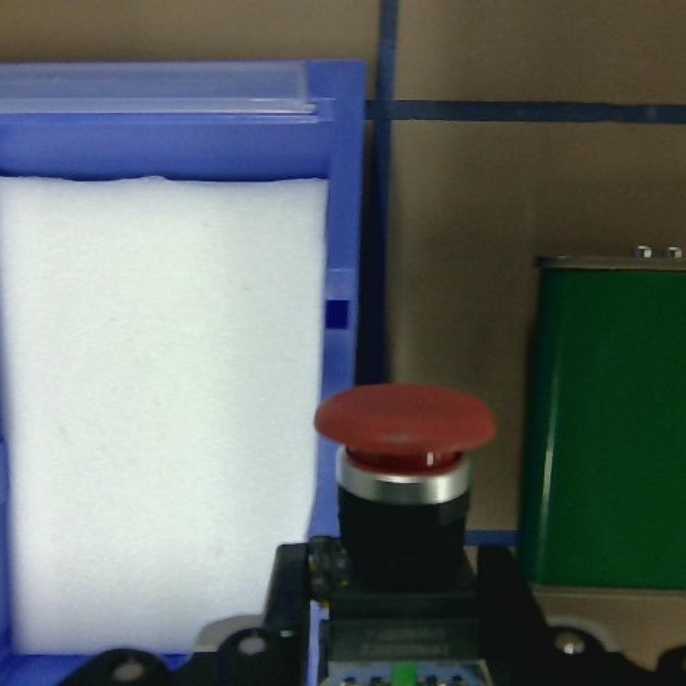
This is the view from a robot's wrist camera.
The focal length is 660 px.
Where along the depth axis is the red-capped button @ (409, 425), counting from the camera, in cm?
12.8
